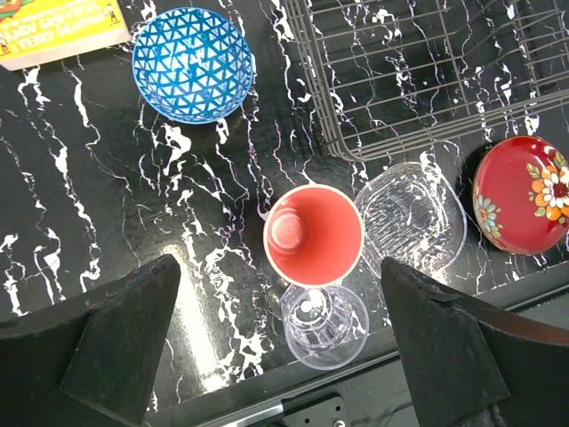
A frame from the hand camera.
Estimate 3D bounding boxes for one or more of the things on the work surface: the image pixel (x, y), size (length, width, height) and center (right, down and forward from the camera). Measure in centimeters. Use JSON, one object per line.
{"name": "blue patterned bowl", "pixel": [192, 65], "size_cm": [11.6, 11.1, 5.4], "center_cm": [-9.7, -15.2, 37.7]}
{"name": "orange mug", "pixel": [313, 236], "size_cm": [8.6, 7.2, 12.2], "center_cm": [2.3, 2.2, 35.9]}

